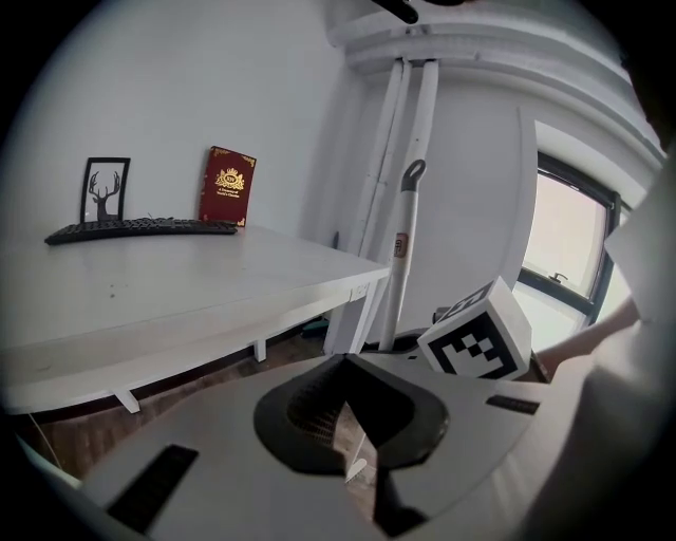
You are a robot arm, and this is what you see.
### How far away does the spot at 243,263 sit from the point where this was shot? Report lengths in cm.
17.9cm.

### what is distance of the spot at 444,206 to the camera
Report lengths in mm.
716mm.

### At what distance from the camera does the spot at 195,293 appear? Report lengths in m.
0.096m.

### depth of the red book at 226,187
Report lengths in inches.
18.0in.

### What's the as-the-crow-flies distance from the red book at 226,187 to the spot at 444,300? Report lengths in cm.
112.0cm.

